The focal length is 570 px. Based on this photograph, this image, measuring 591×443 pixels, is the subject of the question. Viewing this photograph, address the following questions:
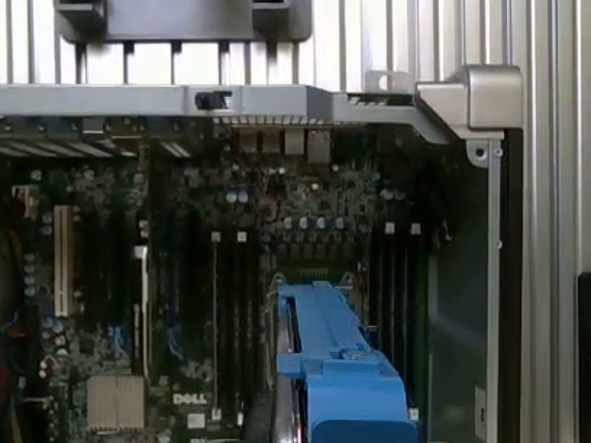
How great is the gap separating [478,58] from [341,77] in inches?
4.66

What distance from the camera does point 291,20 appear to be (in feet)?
1.549

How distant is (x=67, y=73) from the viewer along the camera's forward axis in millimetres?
465

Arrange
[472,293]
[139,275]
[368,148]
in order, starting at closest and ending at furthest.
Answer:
[472,293] < [139,275] < [368,148]

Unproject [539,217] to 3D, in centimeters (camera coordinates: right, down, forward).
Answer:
(20.9, -0.3, 49.0)

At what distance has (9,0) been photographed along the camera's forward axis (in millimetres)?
463

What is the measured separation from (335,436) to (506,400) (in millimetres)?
252

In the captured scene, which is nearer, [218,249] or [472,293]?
[472,293]

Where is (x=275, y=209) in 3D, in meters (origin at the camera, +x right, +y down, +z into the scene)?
(-0.016, -0.010, 0.453)

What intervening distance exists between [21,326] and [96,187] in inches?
4.75

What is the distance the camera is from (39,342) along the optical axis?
44.1 centimetres

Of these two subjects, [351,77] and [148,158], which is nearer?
[148,158]

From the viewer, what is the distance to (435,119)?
12.64 inches

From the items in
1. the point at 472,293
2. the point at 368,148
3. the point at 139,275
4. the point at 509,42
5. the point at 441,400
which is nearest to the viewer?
the point at 472,293

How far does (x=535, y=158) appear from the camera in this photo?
0.489m

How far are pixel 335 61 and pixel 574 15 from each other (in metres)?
0.210

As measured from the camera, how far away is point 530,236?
0.490 metres

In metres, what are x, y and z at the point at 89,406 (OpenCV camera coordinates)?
(-0.164, 0.147, 0.441)

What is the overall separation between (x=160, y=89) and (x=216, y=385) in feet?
0.826

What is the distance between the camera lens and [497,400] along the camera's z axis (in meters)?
0.314

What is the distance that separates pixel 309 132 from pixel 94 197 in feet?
0.582

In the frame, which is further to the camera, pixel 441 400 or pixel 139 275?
pixel 441 400

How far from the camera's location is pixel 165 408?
1.476 feet
